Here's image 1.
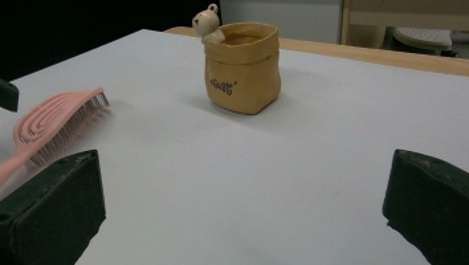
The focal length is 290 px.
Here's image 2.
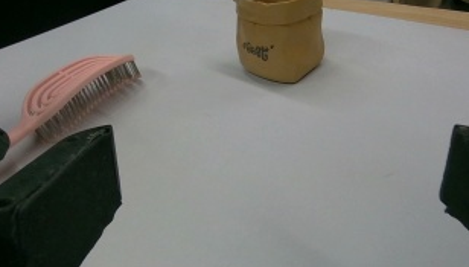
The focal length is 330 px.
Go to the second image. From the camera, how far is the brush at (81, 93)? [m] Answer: About 0.319 m from the camera.
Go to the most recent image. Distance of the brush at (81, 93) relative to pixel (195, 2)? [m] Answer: That's roughly 0.311 m.
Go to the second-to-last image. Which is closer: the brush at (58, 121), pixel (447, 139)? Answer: Pixel (447, 139) is closest.
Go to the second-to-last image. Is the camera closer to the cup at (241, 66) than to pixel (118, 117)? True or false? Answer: True
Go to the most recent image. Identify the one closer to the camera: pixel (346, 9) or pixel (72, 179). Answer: The closer one is pixel (72, 179).
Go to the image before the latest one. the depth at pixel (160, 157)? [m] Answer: 0.269 m, roughly.
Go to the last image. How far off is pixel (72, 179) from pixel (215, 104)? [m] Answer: Best guess: 0.231 m.
